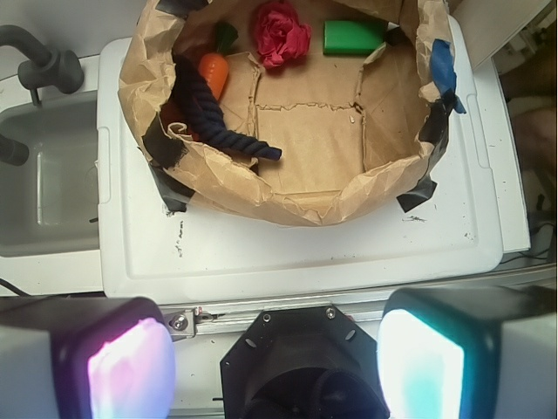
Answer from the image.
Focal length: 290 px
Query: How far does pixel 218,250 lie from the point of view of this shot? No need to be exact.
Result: Approximately 287 mm.
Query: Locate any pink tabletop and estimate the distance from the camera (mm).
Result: No pink tabletop in view.
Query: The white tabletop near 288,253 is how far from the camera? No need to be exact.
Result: Approximately 284 mm.
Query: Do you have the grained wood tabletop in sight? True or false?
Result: False.
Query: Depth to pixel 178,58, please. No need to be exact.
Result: Approximately 267 mm.
